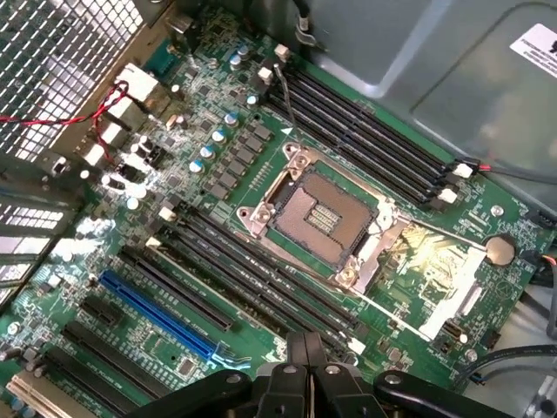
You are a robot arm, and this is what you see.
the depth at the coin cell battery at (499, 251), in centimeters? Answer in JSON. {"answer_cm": 23.3}
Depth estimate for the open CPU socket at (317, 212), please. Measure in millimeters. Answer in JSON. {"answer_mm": 239}
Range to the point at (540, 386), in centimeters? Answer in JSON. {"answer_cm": 24.1}
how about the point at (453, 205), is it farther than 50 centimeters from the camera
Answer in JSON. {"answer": false}
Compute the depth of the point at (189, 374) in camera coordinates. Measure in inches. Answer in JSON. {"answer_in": 8.9}
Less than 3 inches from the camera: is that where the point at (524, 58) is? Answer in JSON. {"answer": false}
